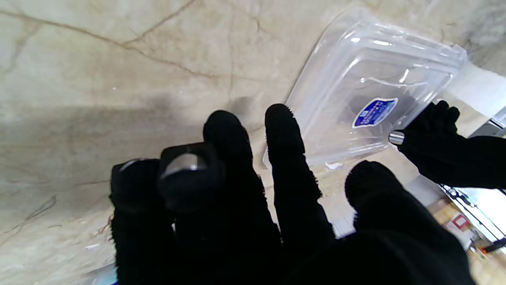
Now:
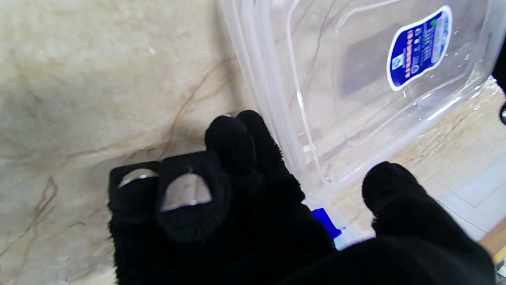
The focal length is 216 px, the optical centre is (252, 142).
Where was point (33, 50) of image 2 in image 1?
[85, 126]
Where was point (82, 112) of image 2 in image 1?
[100, 160]
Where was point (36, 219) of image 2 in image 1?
[26, 221]
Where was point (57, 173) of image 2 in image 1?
[61, 193]
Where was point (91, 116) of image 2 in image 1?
[105, 162]
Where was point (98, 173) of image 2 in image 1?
[91, 195]
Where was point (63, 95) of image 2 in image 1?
[92, 151]
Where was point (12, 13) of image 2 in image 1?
[82, 108]
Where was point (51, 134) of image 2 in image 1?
[70, 171]
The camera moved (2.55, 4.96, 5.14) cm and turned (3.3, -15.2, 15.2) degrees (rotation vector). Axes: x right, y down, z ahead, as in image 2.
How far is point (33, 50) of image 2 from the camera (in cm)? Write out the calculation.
Same point in image 1: (85, 126)
Lens distortion: too large to triangulate
Depth ≈ 7.4 cm
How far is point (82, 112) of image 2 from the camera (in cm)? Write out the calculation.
Same point in image 1: (100, 160)
Lens distortion: small
Corrected for the turn = (100, 160) rotated by (-3.3, 15.2, -15.2) degrees = (182, 197)
Parallax in x = 182 - 82 = 100 px
Pixels from centre = 182 - 252 = -70 px
Depth = (focal length · move right - pixels from centre · move ahead) / parallax = (216 · 2.55 - (-70) · 5.14) / 100 = (550.8 - (-359.8)) / 100 = 910.6 / 100 = 9.1 cm
